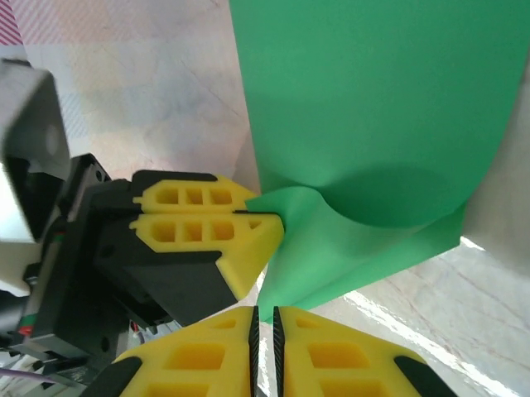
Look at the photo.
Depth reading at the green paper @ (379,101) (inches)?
4.0
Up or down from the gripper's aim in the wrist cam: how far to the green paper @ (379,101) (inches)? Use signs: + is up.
2.2
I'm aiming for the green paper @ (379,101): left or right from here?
right
